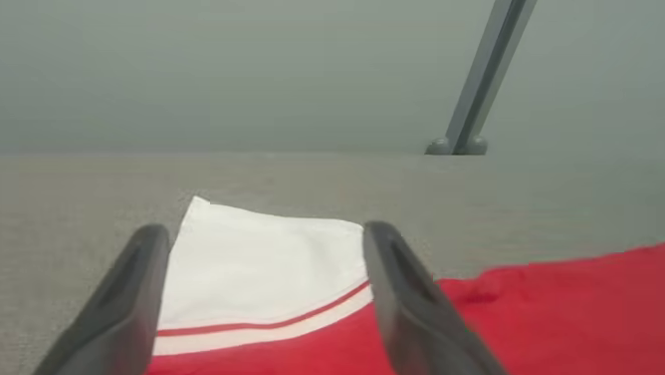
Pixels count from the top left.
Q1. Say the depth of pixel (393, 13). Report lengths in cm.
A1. 67.2 centimeters

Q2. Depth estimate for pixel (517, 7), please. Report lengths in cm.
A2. 74.2 centimeters

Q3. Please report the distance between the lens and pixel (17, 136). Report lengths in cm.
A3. 59.9 centimeters

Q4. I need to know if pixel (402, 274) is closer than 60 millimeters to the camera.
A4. no

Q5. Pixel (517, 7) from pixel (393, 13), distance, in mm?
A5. 201 millimeters

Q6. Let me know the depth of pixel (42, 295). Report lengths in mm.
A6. 247 millimeters

